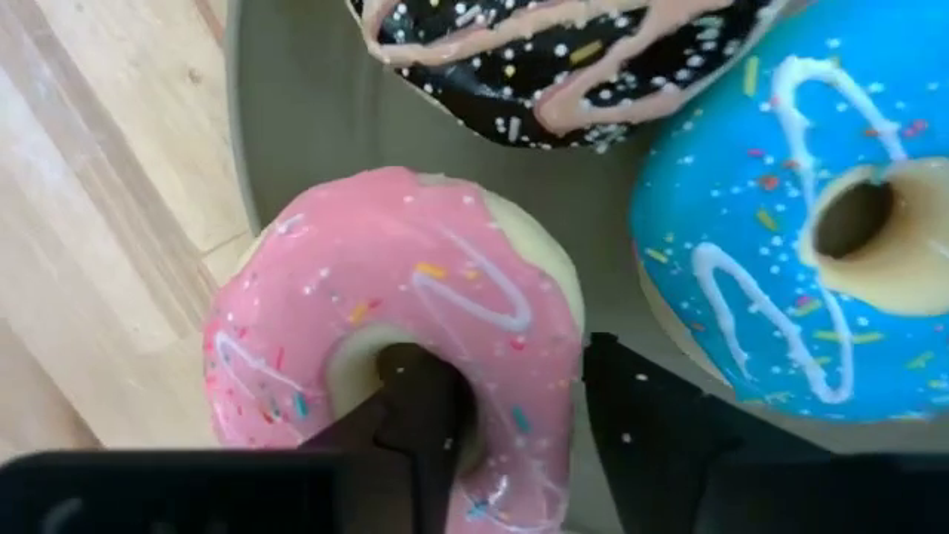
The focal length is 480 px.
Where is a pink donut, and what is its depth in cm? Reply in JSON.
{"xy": [401, 258], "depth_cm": 7.6}
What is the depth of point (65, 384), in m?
0.184
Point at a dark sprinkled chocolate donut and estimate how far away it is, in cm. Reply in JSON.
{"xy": [552, 71], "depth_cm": 7.2}
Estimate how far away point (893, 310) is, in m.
0.083
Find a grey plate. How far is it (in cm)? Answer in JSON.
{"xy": [331, 119], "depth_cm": 12.0}
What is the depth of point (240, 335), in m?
0.085
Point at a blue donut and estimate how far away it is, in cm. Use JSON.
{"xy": [816, 324], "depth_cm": 8.3}
